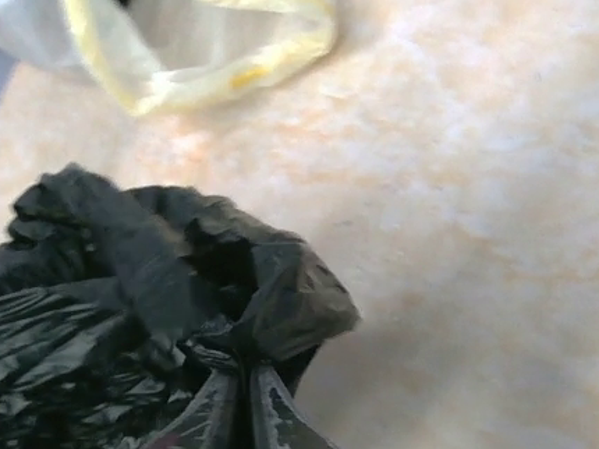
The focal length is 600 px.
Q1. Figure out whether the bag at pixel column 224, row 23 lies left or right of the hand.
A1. left

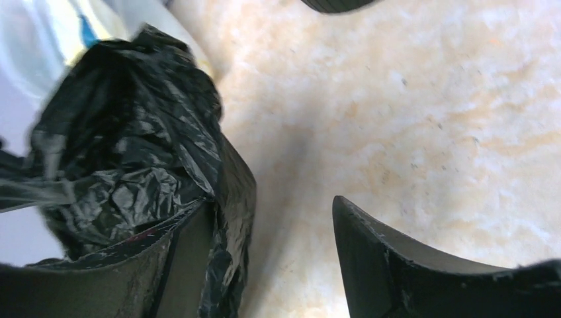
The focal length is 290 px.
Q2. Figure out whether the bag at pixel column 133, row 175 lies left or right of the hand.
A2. left

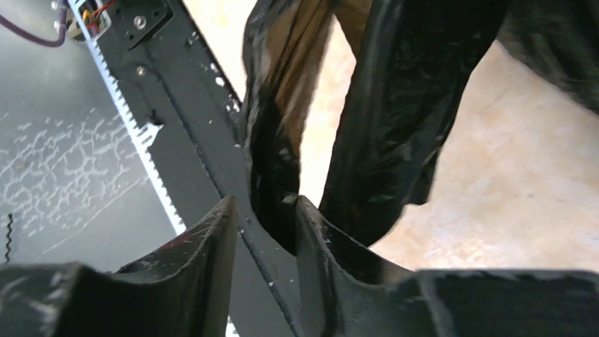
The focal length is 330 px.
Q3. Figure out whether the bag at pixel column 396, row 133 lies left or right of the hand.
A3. right

